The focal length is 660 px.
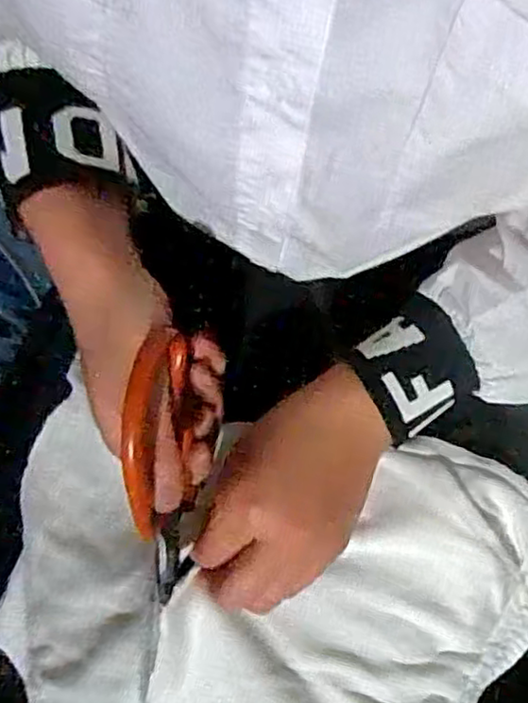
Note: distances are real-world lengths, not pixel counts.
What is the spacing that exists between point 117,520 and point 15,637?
168 millimetres

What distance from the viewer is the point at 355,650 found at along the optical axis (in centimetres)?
38.1

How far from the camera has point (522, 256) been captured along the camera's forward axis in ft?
1.095

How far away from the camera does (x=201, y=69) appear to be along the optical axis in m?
0.282

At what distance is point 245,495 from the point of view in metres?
0.322

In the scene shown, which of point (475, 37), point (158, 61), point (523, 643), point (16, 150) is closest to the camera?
point (475, 37)

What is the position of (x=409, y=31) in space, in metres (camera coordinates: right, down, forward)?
(0.053, -0.112, 0.246)

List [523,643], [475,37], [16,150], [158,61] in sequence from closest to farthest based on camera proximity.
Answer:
[475,37] < [158,61] < [16,150] < [523,643]

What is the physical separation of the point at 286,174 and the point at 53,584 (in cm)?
29.7

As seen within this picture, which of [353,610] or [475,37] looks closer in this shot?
[475,37]

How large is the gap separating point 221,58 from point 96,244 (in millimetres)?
111

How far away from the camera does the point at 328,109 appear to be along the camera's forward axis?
11.11 inches

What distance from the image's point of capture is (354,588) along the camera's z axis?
0.382 meters

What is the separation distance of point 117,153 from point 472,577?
31.6 centimetres

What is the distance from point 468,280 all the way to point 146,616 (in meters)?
0.251

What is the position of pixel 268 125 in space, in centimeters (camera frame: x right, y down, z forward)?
(0.4, -9.3, 29.6)

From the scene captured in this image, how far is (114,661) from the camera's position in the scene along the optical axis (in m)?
0.368

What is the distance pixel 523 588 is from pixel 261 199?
307 millimetres

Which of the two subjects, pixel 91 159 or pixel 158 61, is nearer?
pixel 158 61

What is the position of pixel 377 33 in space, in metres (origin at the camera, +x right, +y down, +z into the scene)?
(0.043, -0.113, 0.252)

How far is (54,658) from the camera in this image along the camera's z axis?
41.1 centimetres

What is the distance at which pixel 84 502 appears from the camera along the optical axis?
445mm

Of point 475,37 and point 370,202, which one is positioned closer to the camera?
point 475,37
